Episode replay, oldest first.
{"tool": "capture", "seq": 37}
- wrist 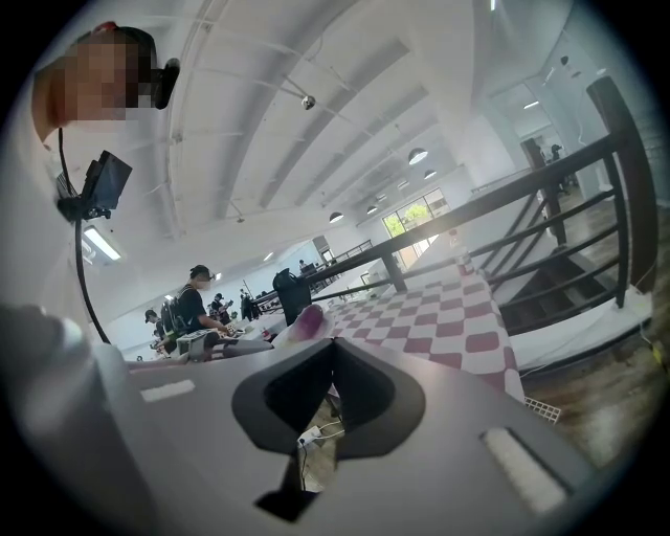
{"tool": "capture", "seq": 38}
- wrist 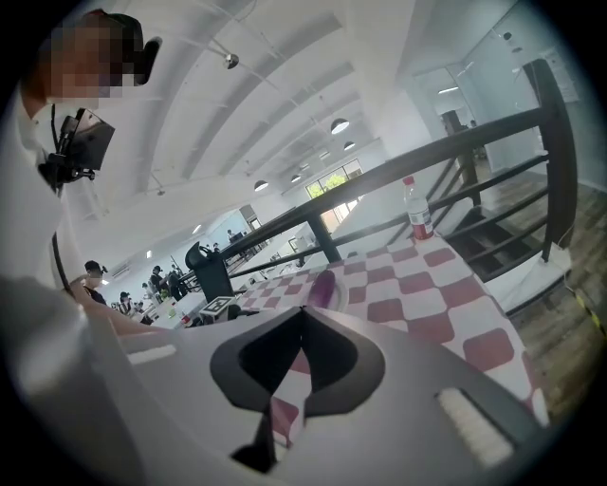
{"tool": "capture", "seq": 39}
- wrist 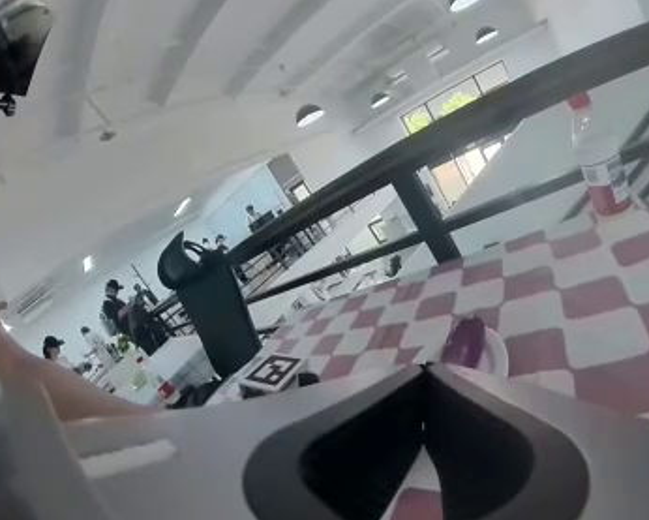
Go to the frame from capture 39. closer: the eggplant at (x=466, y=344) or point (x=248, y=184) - the eggplant at (x=466, y=344)
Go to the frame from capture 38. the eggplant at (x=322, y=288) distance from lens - 31 cm
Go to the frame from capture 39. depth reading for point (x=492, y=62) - 411 cm
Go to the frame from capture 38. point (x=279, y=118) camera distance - 338 cm
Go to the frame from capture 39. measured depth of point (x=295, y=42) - 407 cm
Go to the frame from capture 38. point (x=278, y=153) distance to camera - 480 cm
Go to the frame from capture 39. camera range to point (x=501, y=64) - 402 cm
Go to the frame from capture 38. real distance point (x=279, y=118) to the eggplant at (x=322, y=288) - 473 cm
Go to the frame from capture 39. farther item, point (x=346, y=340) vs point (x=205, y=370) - point (x=205, y=370)
